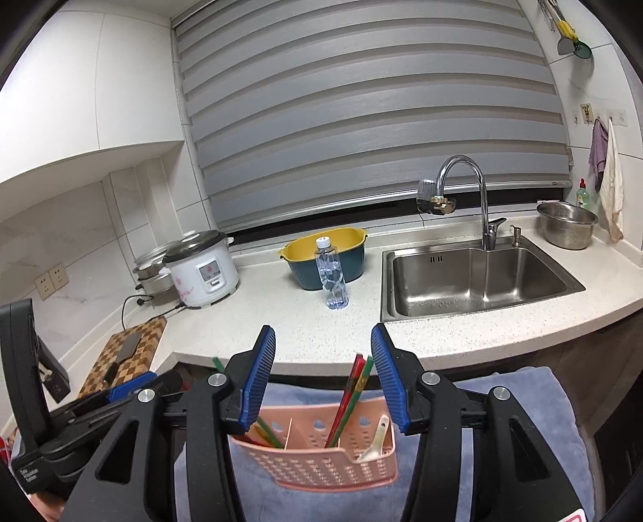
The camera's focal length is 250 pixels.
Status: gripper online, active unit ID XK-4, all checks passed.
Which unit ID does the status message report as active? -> The active unit ID is XK-4.
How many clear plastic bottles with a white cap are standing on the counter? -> Just one.
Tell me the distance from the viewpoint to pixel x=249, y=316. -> 69.2 cm
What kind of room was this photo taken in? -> It was taken in a kitchen.
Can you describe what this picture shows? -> Black gripper jaws with blue pads reach toward a pink basket of utensils on a blue cloth, with a white counter, a metal sink, a water bottle and a rice cooker behind.
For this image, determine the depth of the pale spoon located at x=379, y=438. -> 25.0 cm
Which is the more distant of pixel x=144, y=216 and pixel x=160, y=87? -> pixel x=144, y=216
